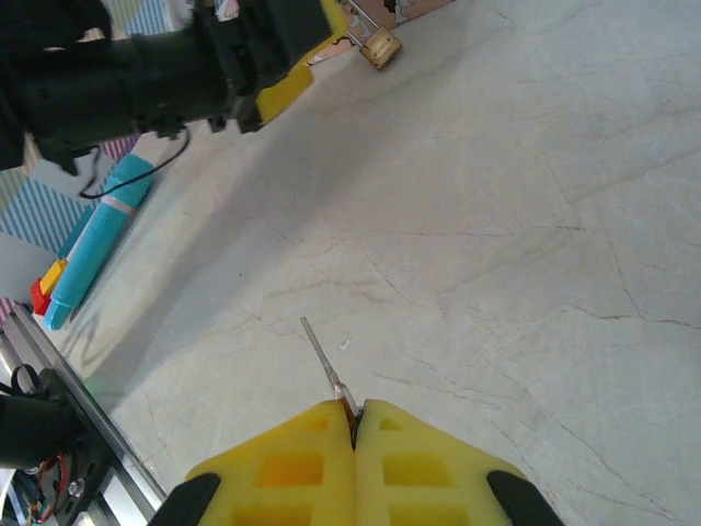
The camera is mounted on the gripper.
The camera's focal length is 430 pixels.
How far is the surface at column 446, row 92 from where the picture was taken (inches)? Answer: 13.2 in
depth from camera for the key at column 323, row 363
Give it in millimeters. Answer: 289 mm
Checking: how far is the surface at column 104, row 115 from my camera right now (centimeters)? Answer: 25.1 cm
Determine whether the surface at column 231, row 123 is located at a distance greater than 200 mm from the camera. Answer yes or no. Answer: yes
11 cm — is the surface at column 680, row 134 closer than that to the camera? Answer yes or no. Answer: no
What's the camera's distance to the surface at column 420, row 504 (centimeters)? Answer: 5.8 cm
